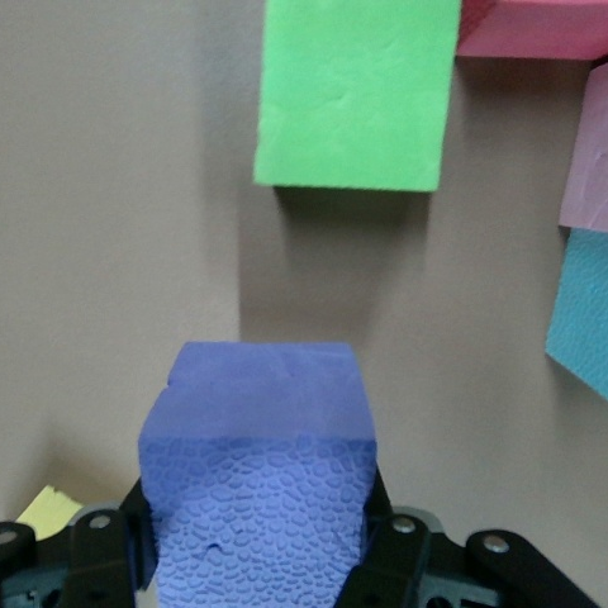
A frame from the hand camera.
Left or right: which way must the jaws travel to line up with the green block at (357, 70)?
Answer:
right
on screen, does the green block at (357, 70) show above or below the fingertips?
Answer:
Above
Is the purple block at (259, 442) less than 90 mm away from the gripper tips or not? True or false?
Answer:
True
